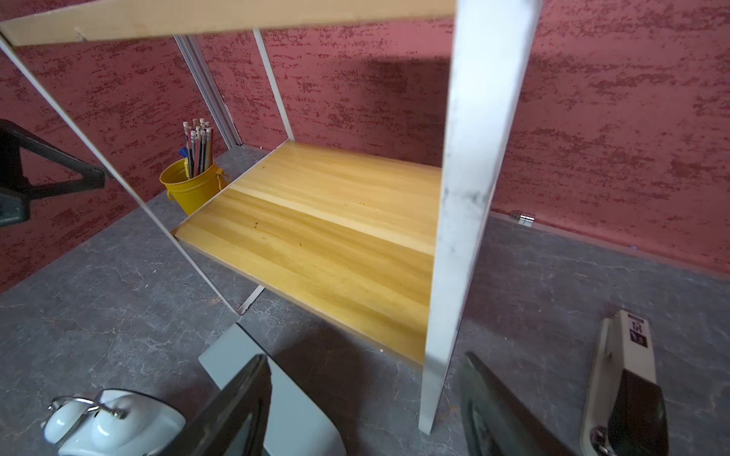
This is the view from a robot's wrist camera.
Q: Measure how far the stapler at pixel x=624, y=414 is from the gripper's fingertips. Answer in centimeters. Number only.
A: 26.3
